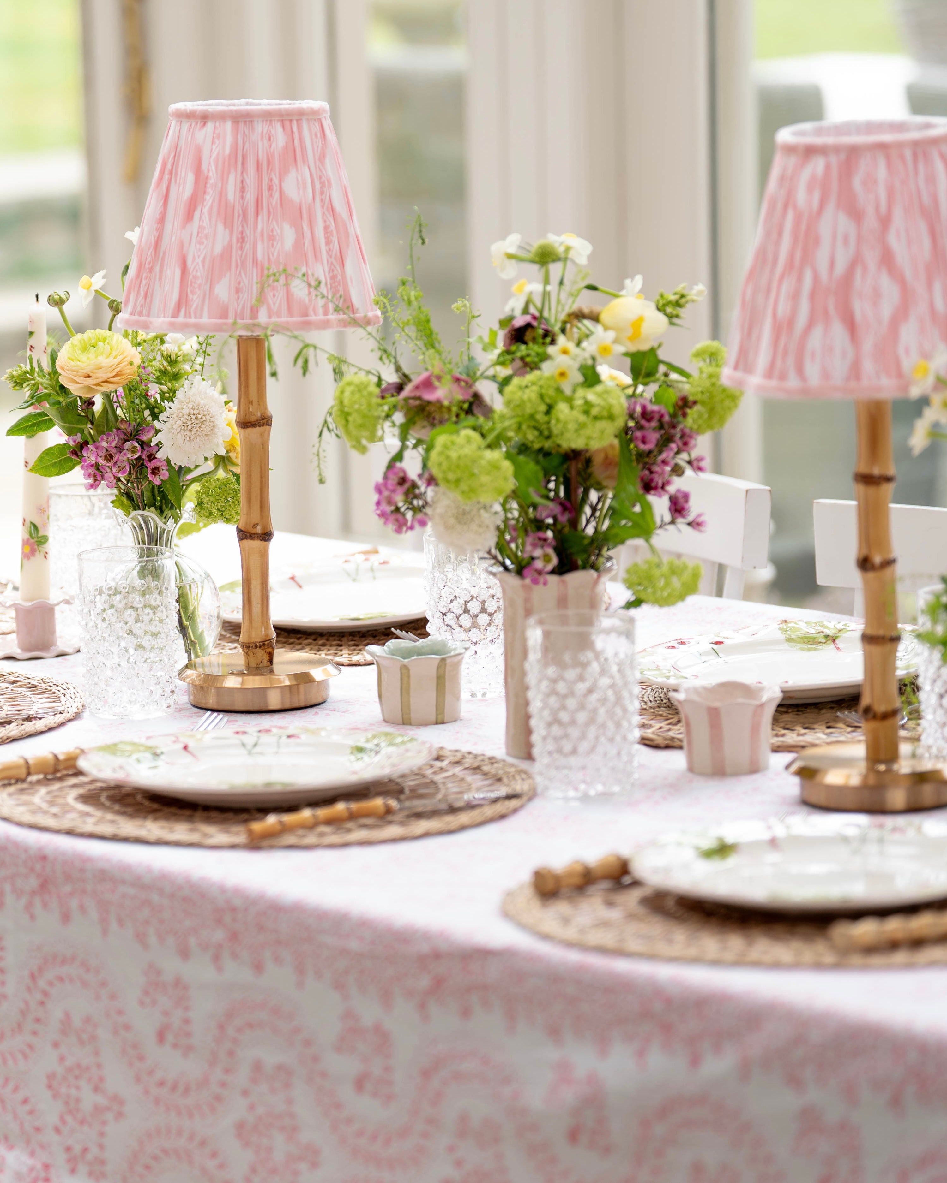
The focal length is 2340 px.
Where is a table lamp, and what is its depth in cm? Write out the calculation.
Pixel: (215, 284)
Endpoints: (244, 99), (258, 710)
Size in the image = √((258 - 244)² + (710 - 99)²) = 611 px
Actual size ≈ 40.9 cm
Depth = focal length · actual size / size in the image = 2340 · 40.9 / 611 = 156.6 cm
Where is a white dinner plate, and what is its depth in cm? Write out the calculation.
Pixel: (258, 763)
Endpoints: (81, 767), (432, 752)
Size in the image = √((432 - 81)² + (767 - 752)²) = 351 px
Actual size ≈ 21.9 cm
Depth = focal length · actual size / size in the image = 2340 · 21.9 / 351 = 146.0 cm
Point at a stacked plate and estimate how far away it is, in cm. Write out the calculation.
Pixel: (773, 658)
Endpoints: (638, 660), (915, 656)
Size in the image = √((915 - 638)² + (660 - 656)²) = 277 px
Actual size ≈ 20.0 cm
Depth = focal length · actual size / size in the image = 2340 · 20.0 / 277 = 169.0 cm
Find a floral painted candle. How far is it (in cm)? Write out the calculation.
Pixel: (34, 490)
Endpoints: (32, 601), (37, 296)
Size in the image = √((37 - 32)² + (601 - 296)²) = 305 px
Actual size ≈ 23.4 cm
Depth = focal length · actual size / size in the image = 2340 · 23.4 / 305 = 179.5 cm
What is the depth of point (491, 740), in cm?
154.1
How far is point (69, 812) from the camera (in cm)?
141.0
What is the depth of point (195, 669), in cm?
165.1
